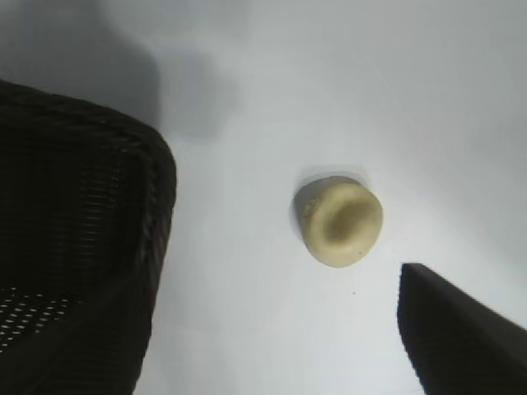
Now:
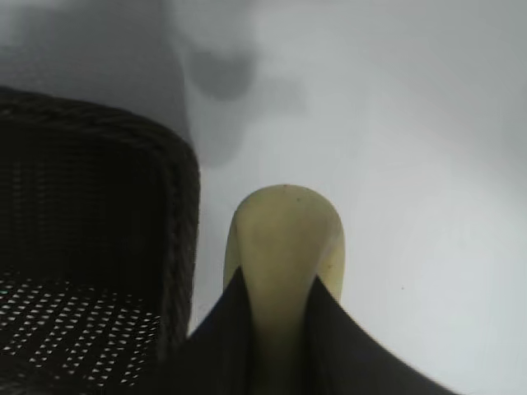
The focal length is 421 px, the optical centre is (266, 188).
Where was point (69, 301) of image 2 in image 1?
[16, 308]
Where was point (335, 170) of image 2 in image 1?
[287, 183]
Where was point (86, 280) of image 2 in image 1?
[34, 287]
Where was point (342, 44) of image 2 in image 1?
[295, 71]
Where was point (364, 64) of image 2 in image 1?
[314, 90]
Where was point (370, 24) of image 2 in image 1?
[319, 55]
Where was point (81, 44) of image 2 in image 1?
[45, 53]
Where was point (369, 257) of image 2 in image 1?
[315, 264]
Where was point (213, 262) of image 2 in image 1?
[168, 269]
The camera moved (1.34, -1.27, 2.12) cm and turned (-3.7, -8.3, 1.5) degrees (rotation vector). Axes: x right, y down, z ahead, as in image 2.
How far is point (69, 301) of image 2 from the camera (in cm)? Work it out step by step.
Match in image 1: (16, 308)
Lens distortion: small
With the camera's turn undone = (16, 308) rotated by (3.7, 8.3, -1.5) degrees = (98, 277)
Disparity in x = 98 - 69 = 29 px
Pixels from centre = 98 - 266 = -168 px
Depth = (focal length × move right - pixels from centre × move ahead) / disparity = (421 × 1.34 - (-168) × 2.12) / 29 = (564.14 - (-356.16)) / 29 = 920.3 / 29 = 31.7 cm
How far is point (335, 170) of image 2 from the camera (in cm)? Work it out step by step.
Match in image 1: (287, 183)
Lens distortion: small
With the camera's turn undone = (287, 183) rotated by (3.7, 8.3, -1.5) degrees = (349, 154)
Disparity in y = 154 - 170 = -16 px
Pixels from centre = 154 - 188 = -34 px
Depth = (focal length × move down - pixels from centre × move ahead) / disparity = (421 × (-1.27) - (-34) × 2.12) / (-16) = (-534.67 - (-72.08)) / (-16) = -462.59 / (-16) = 28.9 cm
